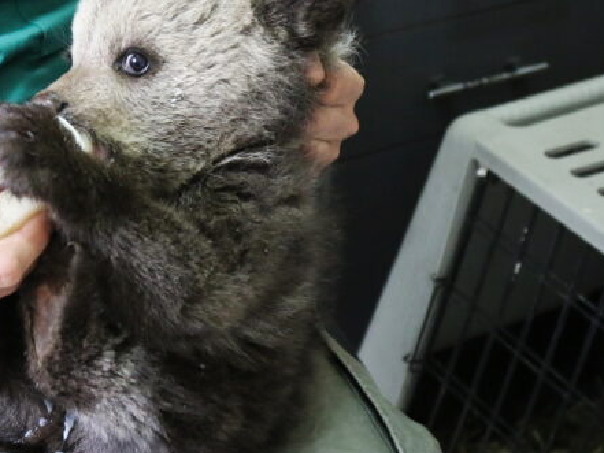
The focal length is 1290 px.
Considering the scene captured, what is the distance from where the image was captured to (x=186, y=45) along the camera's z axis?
4.05 feet

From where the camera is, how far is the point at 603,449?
8.21 ft

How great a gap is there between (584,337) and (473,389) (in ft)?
1.59

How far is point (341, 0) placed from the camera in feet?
4.12

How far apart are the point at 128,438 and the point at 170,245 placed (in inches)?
7.0

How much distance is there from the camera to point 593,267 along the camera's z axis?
2.59m

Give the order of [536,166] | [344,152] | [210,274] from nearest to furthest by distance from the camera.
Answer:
1. [210,274]
2. [536,166]
3. [344,152]

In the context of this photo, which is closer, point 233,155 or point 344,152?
point 233,155

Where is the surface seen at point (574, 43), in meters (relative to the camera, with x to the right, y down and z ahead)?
(0.50, -0.34, 2.42)

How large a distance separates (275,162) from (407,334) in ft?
2.79

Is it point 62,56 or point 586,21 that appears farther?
point 586,21

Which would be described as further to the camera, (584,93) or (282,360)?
(584,93)

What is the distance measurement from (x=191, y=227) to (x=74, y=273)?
0.12 m

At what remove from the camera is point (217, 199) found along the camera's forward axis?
1200mm

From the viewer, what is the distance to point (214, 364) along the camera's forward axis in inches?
46.9

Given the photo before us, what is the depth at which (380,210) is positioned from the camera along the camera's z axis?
2.37 m

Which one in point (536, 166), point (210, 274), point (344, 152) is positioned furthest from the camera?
point (344, 152)

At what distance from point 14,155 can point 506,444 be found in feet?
5.45

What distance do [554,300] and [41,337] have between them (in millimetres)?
1636

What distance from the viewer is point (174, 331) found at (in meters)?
1.14

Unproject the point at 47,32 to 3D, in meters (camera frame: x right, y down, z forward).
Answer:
(-0.26, -0.20, 1.30)

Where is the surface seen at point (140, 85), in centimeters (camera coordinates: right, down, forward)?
(-15, -13, 122)

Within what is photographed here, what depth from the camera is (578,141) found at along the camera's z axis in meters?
1.88
